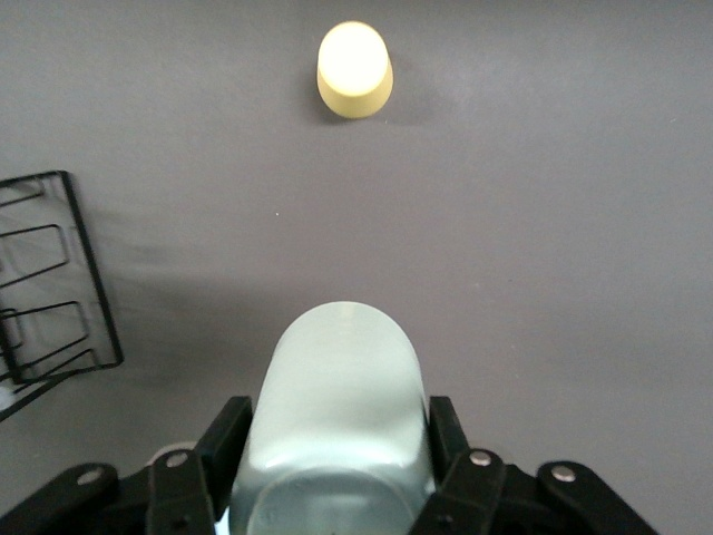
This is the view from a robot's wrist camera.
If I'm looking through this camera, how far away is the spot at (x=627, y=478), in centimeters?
~52.5 cm
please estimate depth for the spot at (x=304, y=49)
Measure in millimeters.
~417 mm
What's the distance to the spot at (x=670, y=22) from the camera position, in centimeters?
~41.0 cm
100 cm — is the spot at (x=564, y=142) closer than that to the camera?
yep
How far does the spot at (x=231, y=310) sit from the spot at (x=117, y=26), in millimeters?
~303 mm
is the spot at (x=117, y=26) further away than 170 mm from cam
yep
